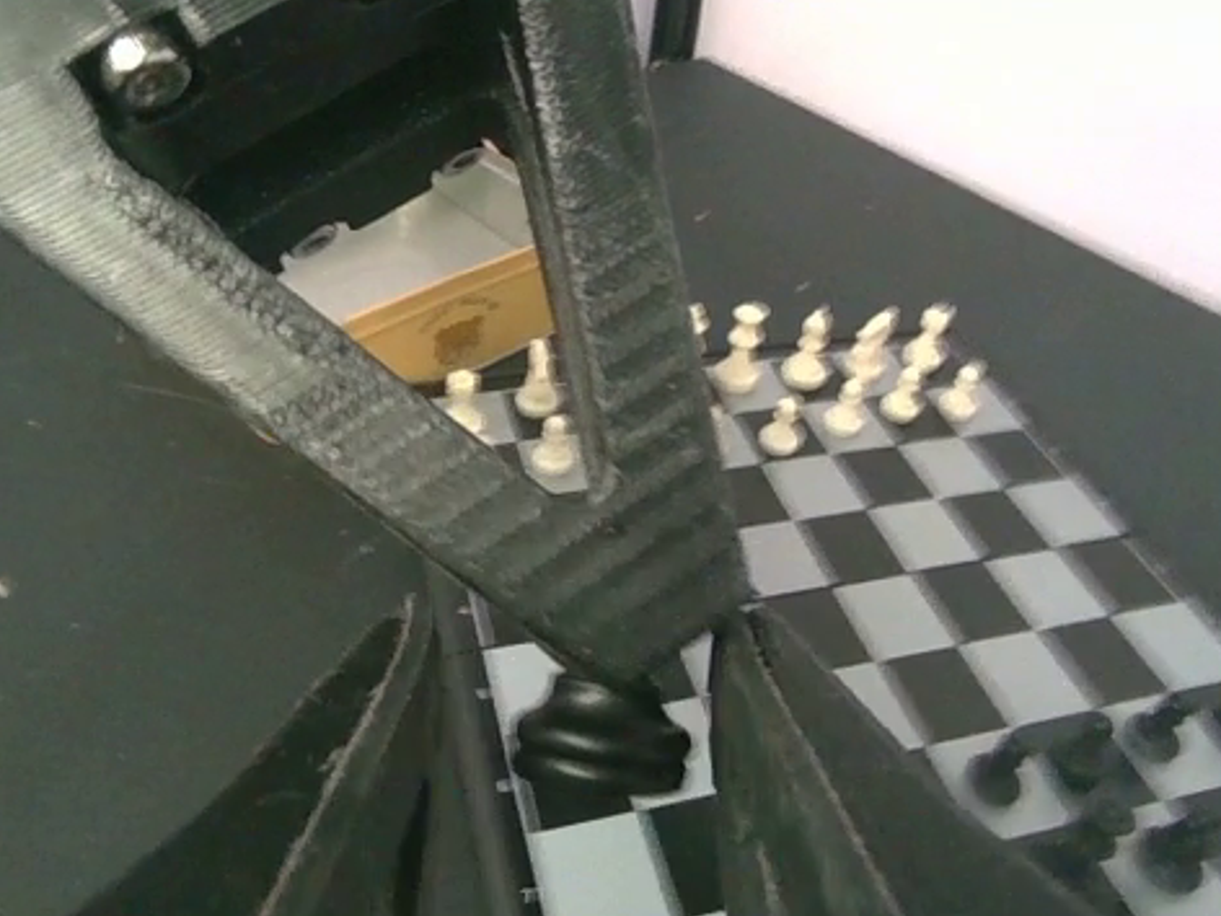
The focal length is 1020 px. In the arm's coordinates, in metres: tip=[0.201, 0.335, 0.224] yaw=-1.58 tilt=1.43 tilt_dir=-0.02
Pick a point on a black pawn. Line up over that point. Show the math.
Black pawn: at (1157, 738)
Where the gripper would land: (575, 668)
Error right in the picture ≈ 0.194 m
Error up in the picture ≈ 0.127 m, after correcting for the viewing angle (in raw pixels, the point is below the landing spot)
Picture right, in the arm's axes = (cos(yaw), sin(yaw)) = (cos(-1.58), sin(-1.58)) = (-0.009, -1.000)
Picture up, in the arm's axes = (-sin(yaw), cos(yaw)) = (1.000, -0.009)
Move = error right × picture right + error up × picture up = 0.194 × (-0.009, -1.000) + 0.127 × (1.000, -0.009) = (0.125, -0.195) m
Target = tip + move = (0.201, 0.335) + (0.125, -0.195) = (0.326, 0.140) m
Length of the move = √(0.125² + (-0.195)²) = 0.232 m
Lined up before moving (within 0.02 m)? 0.232 ≥ 0.02, so no
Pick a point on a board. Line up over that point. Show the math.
Board: at (973, 591)
Where the gripper would land: (575, 668)
Error right in the picture ≈ 0.158 m
Error up in the picture ≈ 0.188 m
Picture right, in the arm's axes = (cos(yaw), sin(yaw)) = (cos(-1.58), sin(-1.58)) = (-0.009, -1.000)
Picture up, in the arm's axes = (-sin(yaw), cos(yaw)) = (1.000, -0.009)
Move = error right × picture right + error up × picture up = 0.158 × (-0.009, -1.000) + 0.188 × (1.000, -0.009) = (0.187, -0.160) m
Target = tip + move = (0.201, 0.335) + (0.187, -0.160) = (0.388, 0.175) m
Length of the move = √(0.187² + (-0.160)²) = 0.246 m
Lined up before moving (within 0.02 m)? 0.246 ≥ 0.02, so no
